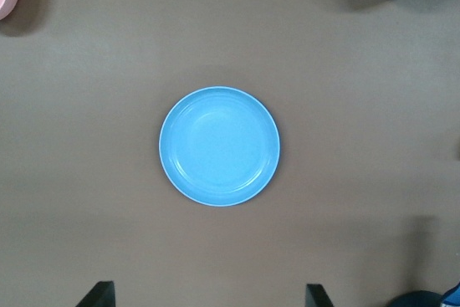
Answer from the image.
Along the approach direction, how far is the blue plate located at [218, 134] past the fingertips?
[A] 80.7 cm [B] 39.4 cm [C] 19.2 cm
B

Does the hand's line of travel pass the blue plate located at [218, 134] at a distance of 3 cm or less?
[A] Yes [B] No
B

